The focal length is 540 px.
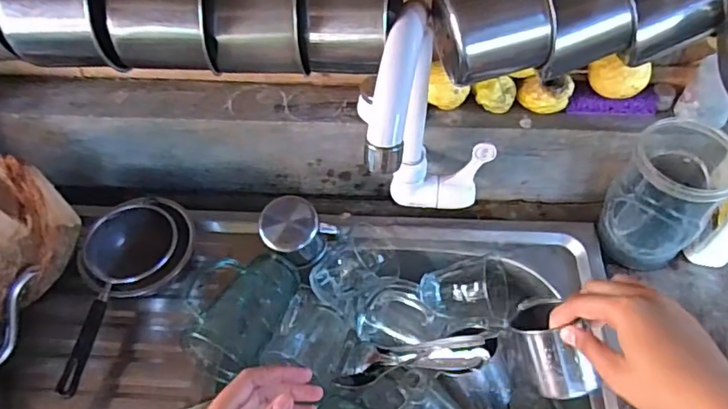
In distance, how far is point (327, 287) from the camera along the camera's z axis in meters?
0.632

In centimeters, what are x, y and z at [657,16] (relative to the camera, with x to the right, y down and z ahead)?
(20.0, -12.7, 36.1)

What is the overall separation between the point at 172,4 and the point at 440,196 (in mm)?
334

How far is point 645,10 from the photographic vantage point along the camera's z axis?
1.187ft

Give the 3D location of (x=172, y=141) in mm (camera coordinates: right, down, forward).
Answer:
(-230, -76, 655)

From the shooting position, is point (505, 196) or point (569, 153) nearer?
point (569, 153)

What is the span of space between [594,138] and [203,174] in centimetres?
47.4

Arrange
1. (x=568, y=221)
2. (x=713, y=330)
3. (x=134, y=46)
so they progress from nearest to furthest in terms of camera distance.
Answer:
(x=134, y=46)
(x=713, y=330)
(x=568, y=221)

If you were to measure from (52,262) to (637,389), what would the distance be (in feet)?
1.839

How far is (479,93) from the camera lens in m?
0.589

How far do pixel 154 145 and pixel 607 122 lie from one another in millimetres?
527

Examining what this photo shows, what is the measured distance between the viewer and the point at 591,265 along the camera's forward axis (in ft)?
2.006

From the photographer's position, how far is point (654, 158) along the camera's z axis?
58.8 cm

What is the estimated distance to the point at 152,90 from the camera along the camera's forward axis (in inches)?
25.99

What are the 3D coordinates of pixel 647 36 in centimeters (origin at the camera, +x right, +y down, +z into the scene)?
(19.6, -11.6, 36.7)

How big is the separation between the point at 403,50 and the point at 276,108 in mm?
327

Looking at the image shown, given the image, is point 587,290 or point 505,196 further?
point 505,196

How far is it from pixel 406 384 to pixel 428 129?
27.5 cm

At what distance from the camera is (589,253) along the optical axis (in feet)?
2.026

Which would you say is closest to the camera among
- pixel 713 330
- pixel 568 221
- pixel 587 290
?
pixel 587 290

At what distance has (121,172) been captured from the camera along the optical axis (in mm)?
695

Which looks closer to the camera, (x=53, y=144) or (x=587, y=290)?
(x=587, y=290)

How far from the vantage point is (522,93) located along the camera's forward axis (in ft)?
1.936
